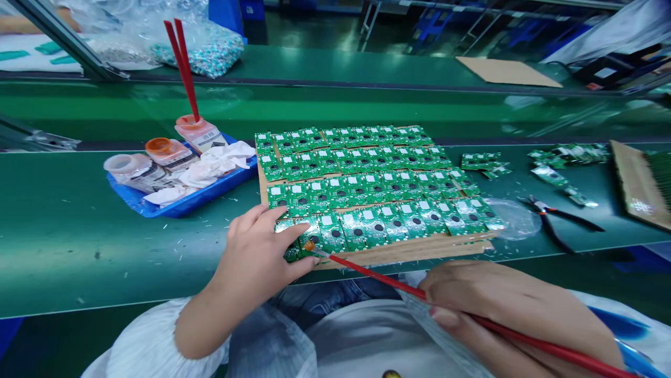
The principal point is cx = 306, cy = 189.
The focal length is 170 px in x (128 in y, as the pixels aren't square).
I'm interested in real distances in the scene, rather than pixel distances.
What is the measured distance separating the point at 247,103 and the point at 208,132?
2.155ft

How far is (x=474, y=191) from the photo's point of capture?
28.2cm

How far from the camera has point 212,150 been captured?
275 mm

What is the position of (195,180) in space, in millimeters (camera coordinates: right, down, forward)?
(-170, -19, 254)

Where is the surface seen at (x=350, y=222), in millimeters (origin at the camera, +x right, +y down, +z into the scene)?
(63, 62, 234)

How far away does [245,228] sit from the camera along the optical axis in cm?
18.2

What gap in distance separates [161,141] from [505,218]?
2.184 feet

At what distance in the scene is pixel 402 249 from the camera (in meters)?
0.243

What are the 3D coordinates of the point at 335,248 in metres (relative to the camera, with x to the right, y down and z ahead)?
(0.038, 0.101, 0.215)

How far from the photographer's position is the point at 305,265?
0.187m

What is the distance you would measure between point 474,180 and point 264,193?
0.508m

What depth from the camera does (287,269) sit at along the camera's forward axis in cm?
17.1

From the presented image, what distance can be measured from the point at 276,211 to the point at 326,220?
0.239ft

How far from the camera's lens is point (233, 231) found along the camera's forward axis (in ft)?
0.623

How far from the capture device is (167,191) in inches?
10.82

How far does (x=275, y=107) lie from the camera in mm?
843
